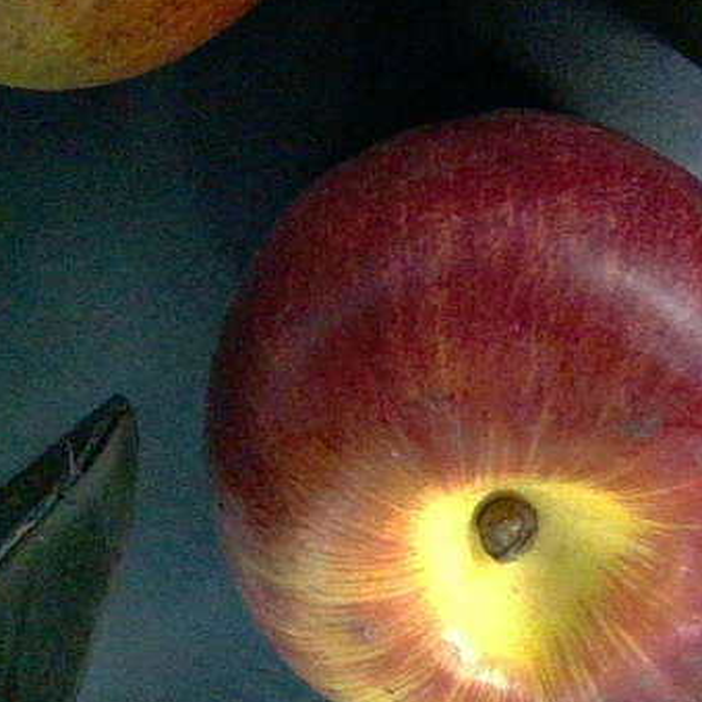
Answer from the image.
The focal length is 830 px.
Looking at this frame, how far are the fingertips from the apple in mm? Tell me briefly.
approx 23 millimeters
